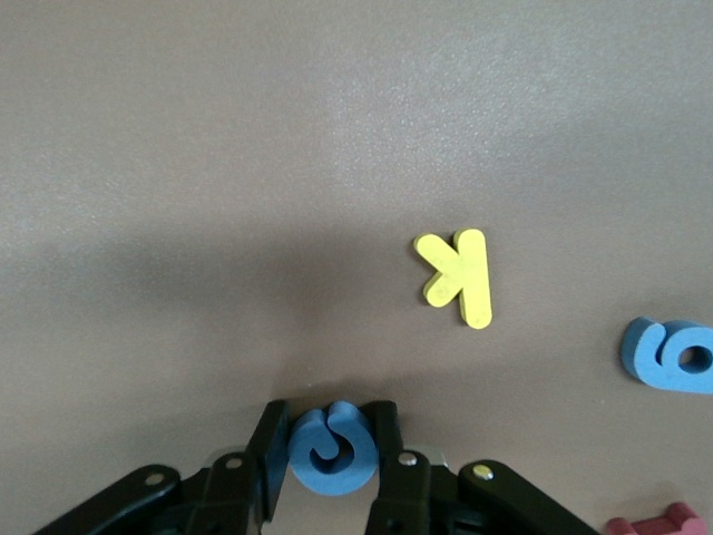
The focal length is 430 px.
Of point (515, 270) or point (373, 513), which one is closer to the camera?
point (373, 513)

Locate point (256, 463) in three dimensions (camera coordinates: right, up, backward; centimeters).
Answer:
(-2.8, -5.3, -11.8)

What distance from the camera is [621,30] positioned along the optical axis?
0.440 ft

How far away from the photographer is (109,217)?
144 millimetres

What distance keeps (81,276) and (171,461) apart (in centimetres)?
7.5

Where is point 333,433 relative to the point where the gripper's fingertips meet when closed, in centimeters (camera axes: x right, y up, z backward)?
(0.2, 0.3, 1.4)

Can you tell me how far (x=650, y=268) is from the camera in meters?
0.147

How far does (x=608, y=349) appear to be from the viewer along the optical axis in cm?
15.2

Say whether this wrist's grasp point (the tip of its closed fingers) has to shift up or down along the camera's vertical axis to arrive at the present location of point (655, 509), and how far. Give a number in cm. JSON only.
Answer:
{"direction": "down", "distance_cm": 3.2}

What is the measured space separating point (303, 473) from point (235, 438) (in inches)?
1.14

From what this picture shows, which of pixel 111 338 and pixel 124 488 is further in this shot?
pixel 111 338

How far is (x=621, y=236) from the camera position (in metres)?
0.145

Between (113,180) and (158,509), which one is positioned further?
(113,180)

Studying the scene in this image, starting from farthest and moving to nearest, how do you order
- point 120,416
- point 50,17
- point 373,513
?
1. point 120,416
2. point 50,17
3. point 373,513

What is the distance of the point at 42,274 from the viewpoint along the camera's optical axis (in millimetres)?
147

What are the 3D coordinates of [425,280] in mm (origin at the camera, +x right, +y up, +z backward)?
(23, -4, -148)

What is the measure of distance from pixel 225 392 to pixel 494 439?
3.91 inches

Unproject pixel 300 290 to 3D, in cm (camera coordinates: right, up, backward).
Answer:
(-2.0, -0.7, -14.8)

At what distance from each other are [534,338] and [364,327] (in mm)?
60

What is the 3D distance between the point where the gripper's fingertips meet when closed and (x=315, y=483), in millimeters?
21

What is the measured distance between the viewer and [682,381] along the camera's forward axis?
0.481ft

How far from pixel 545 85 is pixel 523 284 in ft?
0.214

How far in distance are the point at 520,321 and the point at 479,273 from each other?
0.026 metres

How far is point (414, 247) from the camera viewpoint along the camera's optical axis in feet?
0.463

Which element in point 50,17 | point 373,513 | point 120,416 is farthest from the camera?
point 120,416

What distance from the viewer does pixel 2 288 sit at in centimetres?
14.8

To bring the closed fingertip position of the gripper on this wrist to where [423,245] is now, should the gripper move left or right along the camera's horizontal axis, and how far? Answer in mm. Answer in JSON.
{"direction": "right", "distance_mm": 32}
